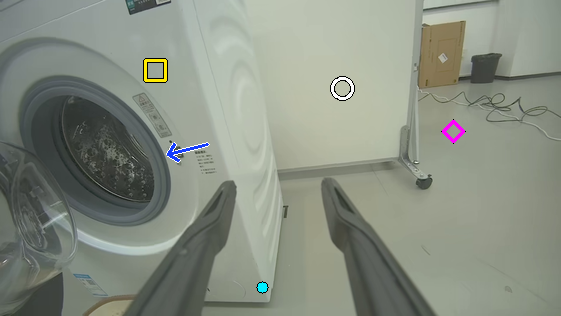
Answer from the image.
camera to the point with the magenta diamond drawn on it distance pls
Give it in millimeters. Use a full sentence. The scene depth at the point with the magenta diamond drawn on it is 1337 millimetres.
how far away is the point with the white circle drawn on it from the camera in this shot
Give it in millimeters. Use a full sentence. The point with the white circle drawn on it has a depth from the camera of 909 millimetres.
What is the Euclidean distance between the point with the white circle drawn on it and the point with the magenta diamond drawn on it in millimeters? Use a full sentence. The point with the magenta diamond drawn on it lies at a distance from the point with the white circle drawn on it of about 937 millimetres.
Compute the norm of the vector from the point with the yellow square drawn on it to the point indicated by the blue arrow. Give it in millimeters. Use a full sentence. The 3D distance between the point with the yellow square drawn on it and the point indicated by the blue arrow comes to 150 millimetres.
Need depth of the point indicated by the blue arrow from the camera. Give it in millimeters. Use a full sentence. In camera coordinates, the point indicated by the blue arrow has a depth of 398 millimetres.
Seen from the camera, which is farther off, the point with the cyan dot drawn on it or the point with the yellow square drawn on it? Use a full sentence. Of the point with the cyan dot drawn on it and the point with the yellow square drawn on it, the one with the larger depth is the point with the cyan dot drawn on it.
